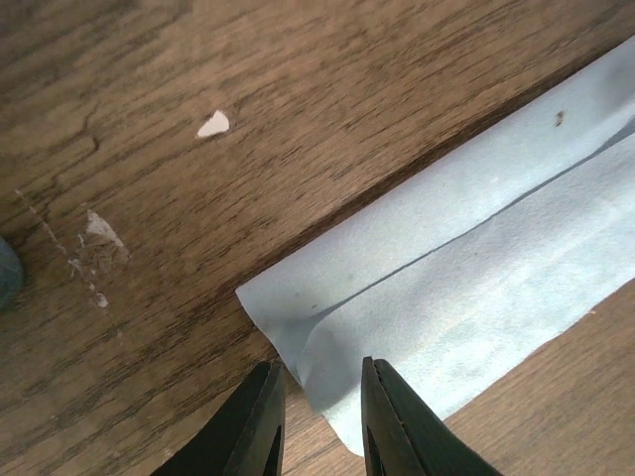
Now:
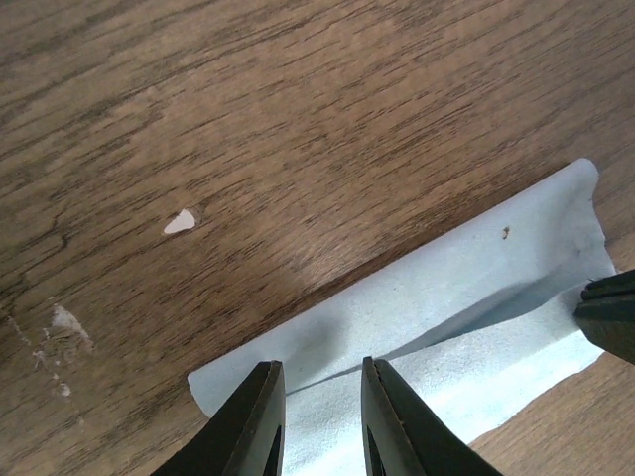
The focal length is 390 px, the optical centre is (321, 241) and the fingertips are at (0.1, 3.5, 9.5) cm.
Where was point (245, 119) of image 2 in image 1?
[279, 13]
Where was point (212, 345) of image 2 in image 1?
[250, 257]
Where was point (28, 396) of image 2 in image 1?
[65, 306]
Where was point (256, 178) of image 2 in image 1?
[292, 78]
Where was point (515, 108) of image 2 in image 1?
[569, 3]
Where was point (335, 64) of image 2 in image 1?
out of view
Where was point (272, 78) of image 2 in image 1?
out of view
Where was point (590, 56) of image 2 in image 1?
out of view
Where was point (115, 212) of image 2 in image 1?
[147, 113]
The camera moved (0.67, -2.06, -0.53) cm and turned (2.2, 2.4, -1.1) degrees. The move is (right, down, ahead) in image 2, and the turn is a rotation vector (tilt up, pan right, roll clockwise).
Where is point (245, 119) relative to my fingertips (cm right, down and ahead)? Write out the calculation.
Match in image 1: (279, 13)
Lens distortion: small
With the camera's turn undone = (279, 13) rotated by (-2.2, -2.4, 1.1) degrees = (268, 31)
Disparity in y = 31 − 119 = -88 px
Pixels from centre = 31 − 241 = -210 px
Depth = (focal length × move down − pixels from centre × move ahead) ÷ disparity = (390 × (-2.06) − (-210) × (-0.53)) ÷ (-88) = (-803.4 − 111.3) ÷ (-88) = -914.7 ÷ (-88) = 10.4 cm
Right of the camera = (x − centre x) × depth ÷ focal length = (245 − 321) × 10.4 ÷ 390 = -2.0 cm
Down from the camera = (y − centre y) × depth ÷ focal length = (119 − 241) × 10.4 ÷ 390 = -3.3 cm
From the fingertips = (right, down, depth) − fingertips = (-2.0, -3.3, 10.4) − (0.1, 3.5, 9.5) = (-2.1, -6.8, 0.9) cm
Would the fingertips close on that exact spot? no
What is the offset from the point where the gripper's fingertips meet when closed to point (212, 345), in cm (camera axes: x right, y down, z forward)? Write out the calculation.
Match in image 1: (250, 257)
Lens distortion: small
With the camera's turn undone = (250, 257) rotated by (-2.2, -2.4, 1.1) degrees = (232, 271)
Disparity in y = 271 − 345 = -74 px
Pixels from centre = 271 − 241 = 30 px
Depth = (focal length × move down − pixels from centre × move ahead) ÷ disparity = (390 × (-2.06) − 30 × (-0.53)) ÷ (-74) = (-803.4 − (-15.9)) ÷ (-74) = -787.5 ÷ (-74) = 10.6 cm
Right of the camera = (x − centre x) × depth ÷ focal length = (212 − 321) × 10.6 ÷ 390 = -3.0 cm
Down from the camera = (y − centre y) × depth ÷ focal length = (345 − 241) × 10.6 ÷ 390 = 2.8 cm
From the fingertips = (right, down, depth) − fingertips = (-3.0, 2.8, 10.6) − (0.1, 3.5, 9.5) = (-3.1, -0.7, 1.1) cm
Would the fingertips close on that exact spot? maybe
